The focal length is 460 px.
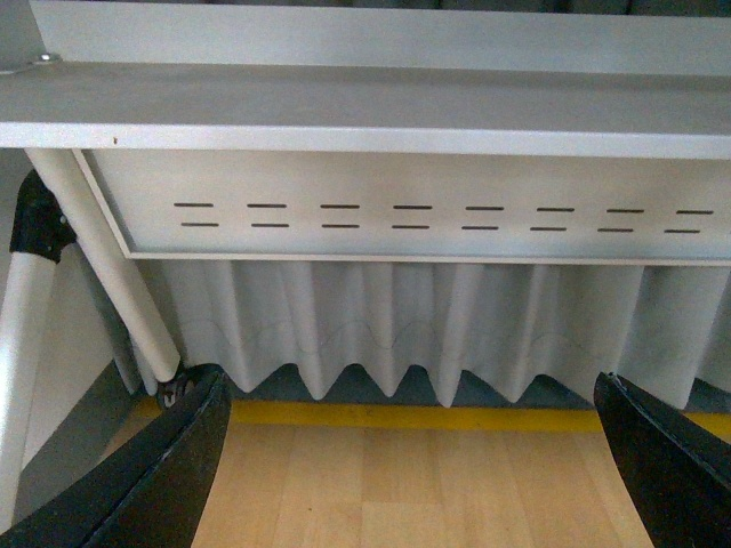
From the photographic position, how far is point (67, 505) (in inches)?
2.50

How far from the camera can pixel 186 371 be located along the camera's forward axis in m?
0.77

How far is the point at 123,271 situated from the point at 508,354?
1.905 ft

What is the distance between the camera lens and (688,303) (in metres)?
0.66

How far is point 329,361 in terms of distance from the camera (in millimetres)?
754

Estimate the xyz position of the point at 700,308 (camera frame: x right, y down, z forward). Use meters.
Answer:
(0.493, 0.041, 0.663)

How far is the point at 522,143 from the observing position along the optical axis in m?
0.38

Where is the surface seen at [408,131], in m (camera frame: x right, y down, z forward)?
(0.035, -0.122, 0.374)

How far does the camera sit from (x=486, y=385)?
84.2 centimetres

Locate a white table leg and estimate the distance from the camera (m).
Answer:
[115,275], 0.552 m

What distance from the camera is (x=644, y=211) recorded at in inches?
21.52

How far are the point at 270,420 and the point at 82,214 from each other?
0.46 meters

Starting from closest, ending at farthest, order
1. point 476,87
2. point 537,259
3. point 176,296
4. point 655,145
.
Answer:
point 655,145 < point 476,87 < point 537,259 < point 176,296

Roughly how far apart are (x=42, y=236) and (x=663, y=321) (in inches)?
32.77

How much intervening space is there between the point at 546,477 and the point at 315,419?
0.39m

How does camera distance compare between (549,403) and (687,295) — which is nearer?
(687,295)

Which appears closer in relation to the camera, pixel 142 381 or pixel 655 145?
pixel 655 145

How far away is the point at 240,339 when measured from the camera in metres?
0.71
